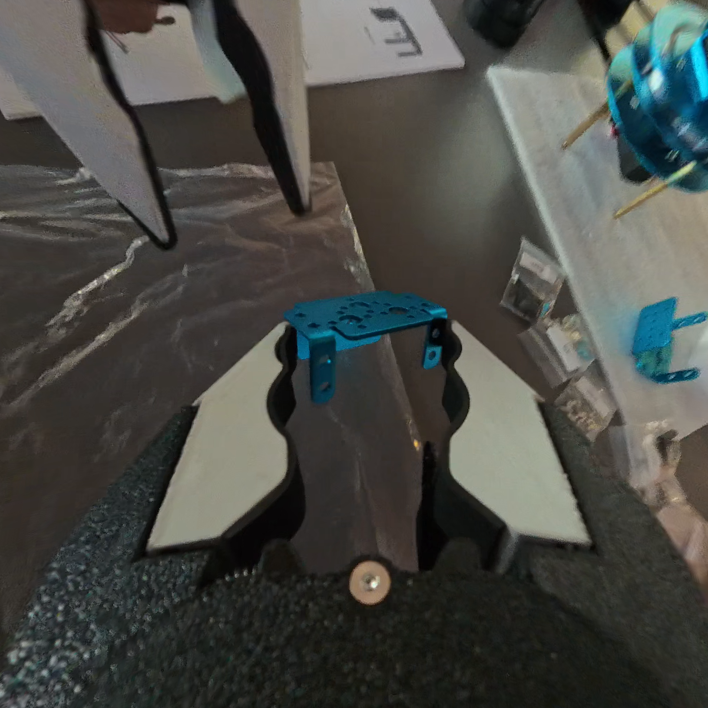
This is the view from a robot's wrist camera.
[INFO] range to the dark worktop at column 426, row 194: 0.229 meters
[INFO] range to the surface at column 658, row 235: 0.287 meters
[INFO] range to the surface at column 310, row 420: 0.175 meters
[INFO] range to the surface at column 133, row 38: 0.194 meters
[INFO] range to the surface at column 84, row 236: 0.166 meters
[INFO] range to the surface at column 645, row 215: 0.289 meters
